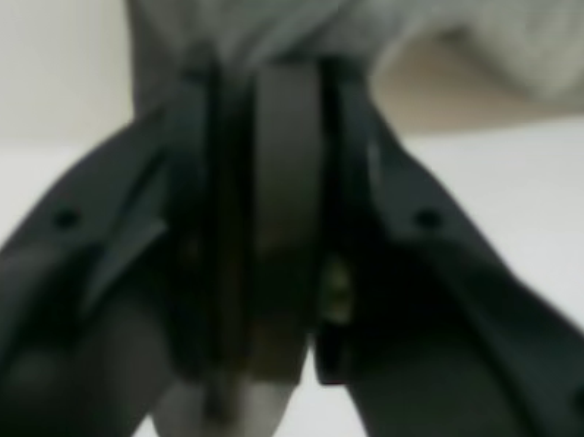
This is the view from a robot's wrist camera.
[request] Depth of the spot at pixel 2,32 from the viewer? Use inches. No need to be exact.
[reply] Maybe 9 in.
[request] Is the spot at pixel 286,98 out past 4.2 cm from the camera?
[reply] yes
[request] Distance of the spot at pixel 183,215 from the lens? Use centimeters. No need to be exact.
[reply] 9 cm or so.
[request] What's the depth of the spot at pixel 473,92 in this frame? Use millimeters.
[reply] Its depth is about 221 mm.
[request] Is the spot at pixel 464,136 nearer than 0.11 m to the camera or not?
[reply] no
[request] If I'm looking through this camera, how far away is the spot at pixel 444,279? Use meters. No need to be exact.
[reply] About 0.08 m.
